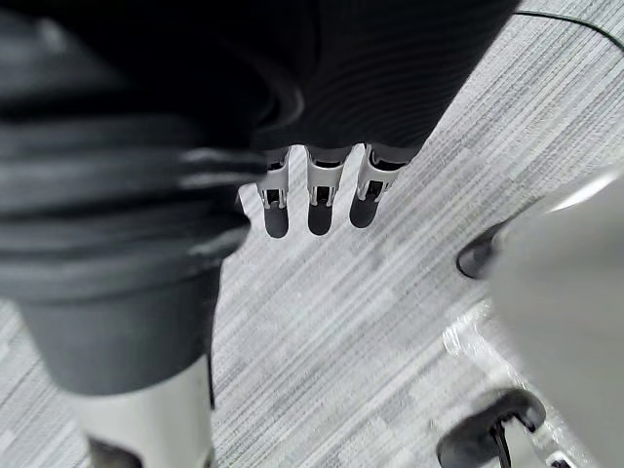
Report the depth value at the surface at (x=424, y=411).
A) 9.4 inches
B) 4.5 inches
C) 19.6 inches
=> C)
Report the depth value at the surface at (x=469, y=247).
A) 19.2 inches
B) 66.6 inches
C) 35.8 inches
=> A)
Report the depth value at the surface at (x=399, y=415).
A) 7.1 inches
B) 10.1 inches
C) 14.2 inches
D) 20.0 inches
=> D)
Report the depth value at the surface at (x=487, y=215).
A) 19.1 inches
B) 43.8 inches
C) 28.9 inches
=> A)
